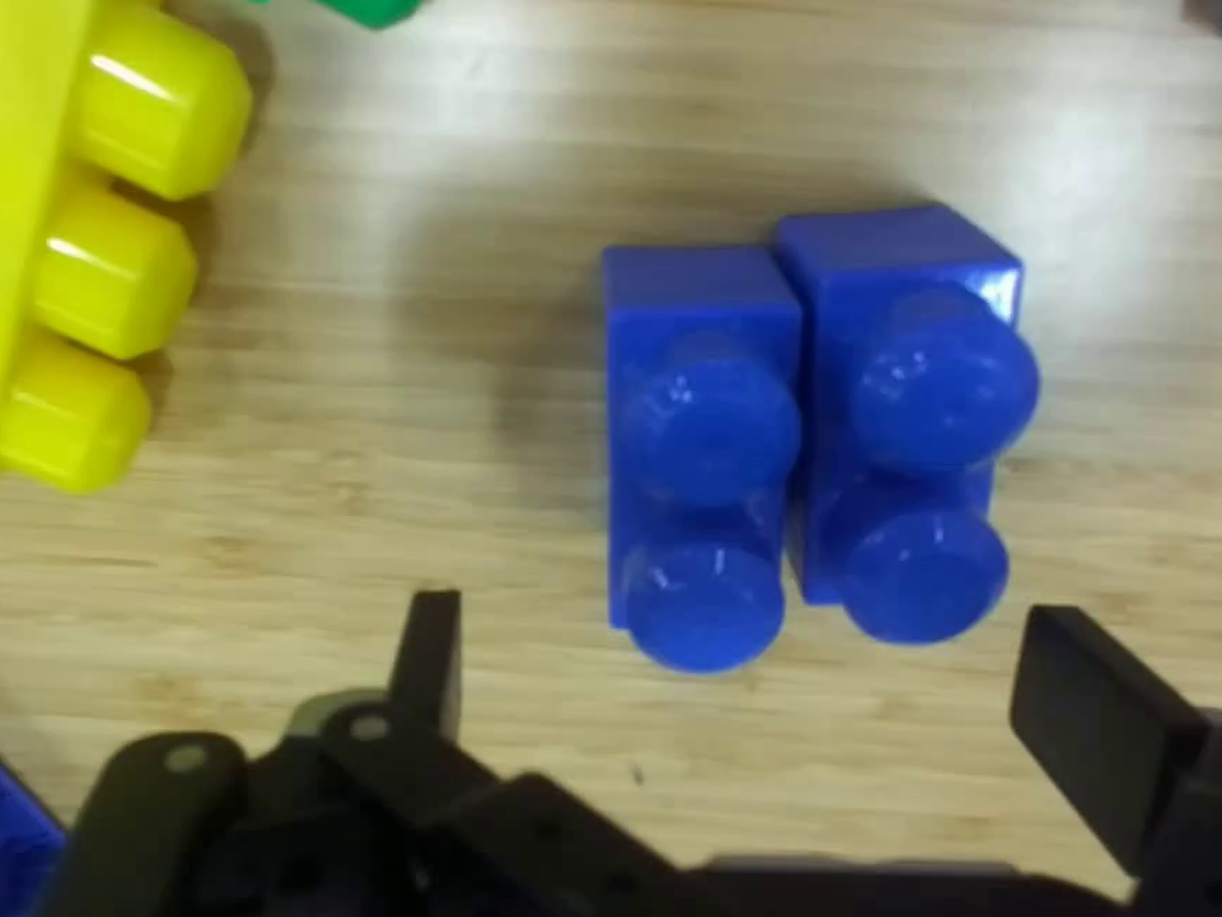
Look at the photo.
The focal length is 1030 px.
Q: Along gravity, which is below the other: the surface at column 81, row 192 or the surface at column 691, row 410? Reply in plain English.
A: Of the surface at column 81, row 192 and the surface at column 691, row 410, the surface at column 81, row 192 is lower.
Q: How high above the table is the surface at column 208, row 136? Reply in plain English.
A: The surface at column 208, row 136 is 2.1 centimeters above the table.
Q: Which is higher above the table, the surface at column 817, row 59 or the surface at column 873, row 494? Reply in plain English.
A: Of the surface at column 817, row 59 and the surface at column 873, row 494, the surface at column 873, row 494 is higher.
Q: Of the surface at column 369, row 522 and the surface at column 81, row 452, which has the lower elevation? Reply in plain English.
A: Of the surface at column 369, row 522 and the surface at column 81, row 452, the surface at column 369, row 522 is lower.
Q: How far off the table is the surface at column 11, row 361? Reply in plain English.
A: Relative to the table, the height of the surface at column 11, row 361 is 2.7 centimeters.
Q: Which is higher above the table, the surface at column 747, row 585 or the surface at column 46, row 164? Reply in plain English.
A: Of the surface at column 747, row 585 and the surface at column 46, row 164, the surface at column 747, row 585 is higher.
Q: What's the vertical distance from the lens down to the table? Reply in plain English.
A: The camera is 19.6 centimeters above the table.
